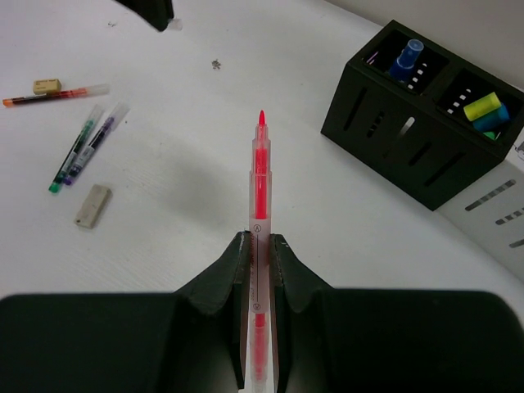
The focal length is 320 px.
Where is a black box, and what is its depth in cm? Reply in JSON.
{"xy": [401, 160], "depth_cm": 39.8}
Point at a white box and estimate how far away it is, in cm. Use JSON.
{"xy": [499, 209], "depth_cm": 35.3}
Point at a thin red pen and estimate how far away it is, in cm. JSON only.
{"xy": [260, 175], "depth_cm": 13.6}
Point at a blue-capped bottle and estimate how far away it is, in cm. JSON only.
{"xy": [407, 56], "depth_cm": 34.4}
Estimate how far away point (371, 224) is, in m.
0.411
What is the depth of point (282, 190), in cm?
42.3
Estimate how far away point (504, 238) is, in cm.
37.2
